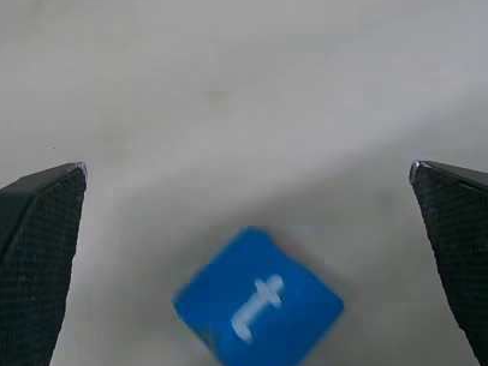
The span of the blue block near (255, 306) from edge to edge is 2.9 cm.
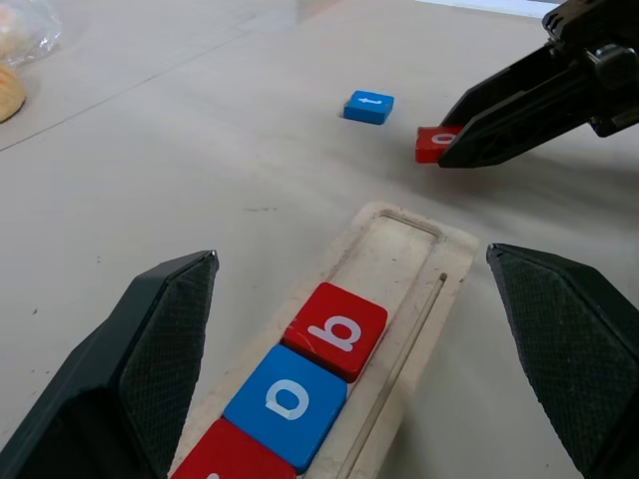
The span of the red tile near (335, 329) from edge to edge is 3.1 cm.
